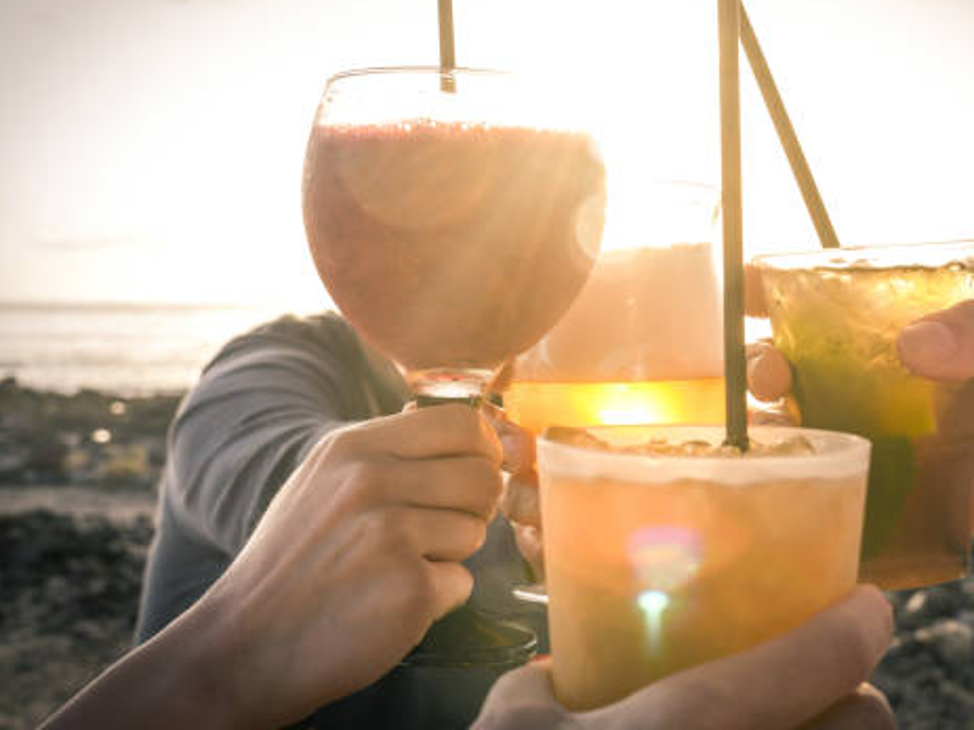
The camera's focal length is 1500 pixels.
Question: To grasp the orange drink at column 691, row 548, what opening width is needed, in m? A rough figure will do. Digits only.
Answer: 0.08

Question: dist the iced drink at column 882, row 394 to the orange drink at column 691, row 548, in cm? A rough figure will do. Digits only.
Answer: 17

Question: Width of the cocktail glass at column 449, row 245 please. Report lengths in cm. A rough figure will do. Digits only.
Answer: 9

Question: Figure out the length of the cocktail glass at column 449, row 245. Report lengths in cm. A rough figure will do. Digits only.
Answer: 19

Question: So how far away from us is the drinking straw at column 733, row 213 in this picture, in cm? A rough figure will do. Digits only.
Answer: 41

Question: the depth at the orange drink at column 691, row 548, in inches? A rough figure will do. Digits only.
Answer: 14

